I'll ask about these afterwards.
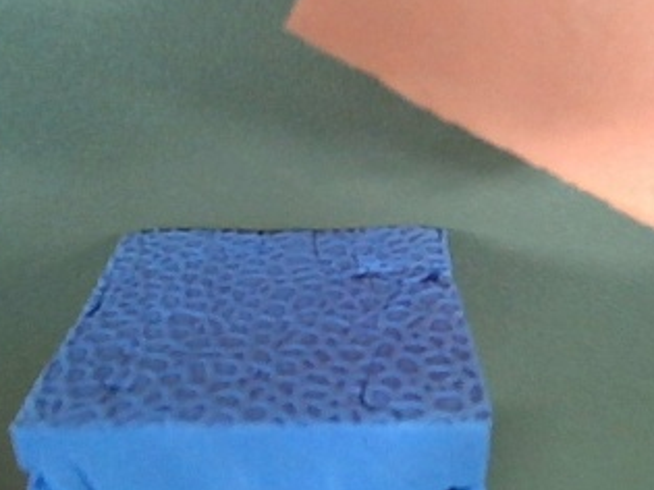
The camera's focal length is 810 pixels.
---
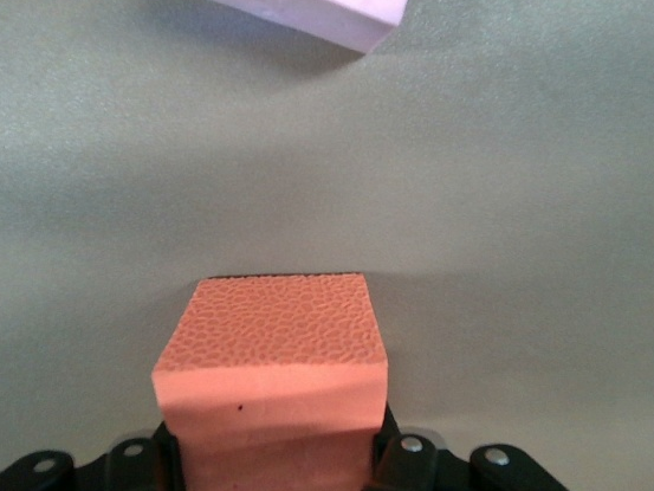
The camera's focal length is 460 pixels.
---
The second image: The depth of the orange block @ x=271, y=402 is 0.117 m.
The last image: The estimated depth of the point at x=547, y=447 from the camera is 0.198 m.
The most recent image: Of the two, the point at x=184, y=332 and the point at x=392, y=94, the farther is the point at x=392, y=94.
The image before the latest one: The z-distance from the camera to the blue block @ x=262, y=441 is 0.099 m.
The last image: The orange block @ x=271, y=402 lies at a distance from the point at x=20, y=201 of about 0.118 m.
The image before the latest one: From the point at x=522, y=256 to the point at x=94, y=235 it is 0.082 m.
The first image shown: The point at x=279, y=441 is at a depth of 0.099 m.
